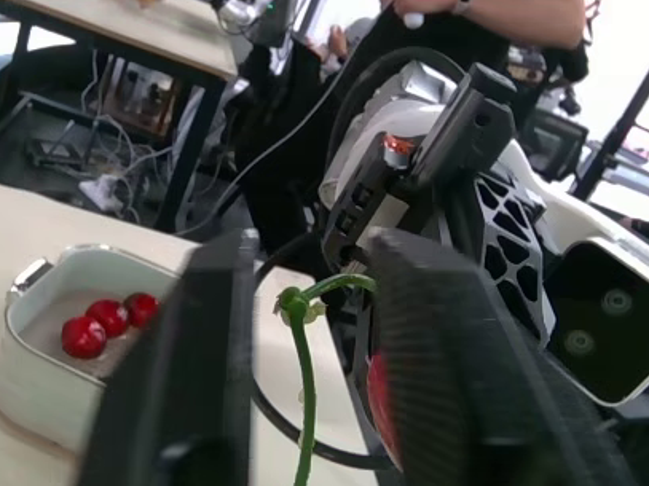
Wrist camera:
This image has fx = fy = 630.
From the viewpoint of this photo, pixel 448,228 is 16.8 cm away.
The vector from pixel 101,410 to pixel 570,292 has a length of 15.9 cm.
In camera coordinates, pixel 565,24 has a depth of 106.1 cm.
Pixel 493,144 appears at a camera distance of 17.0 cm.
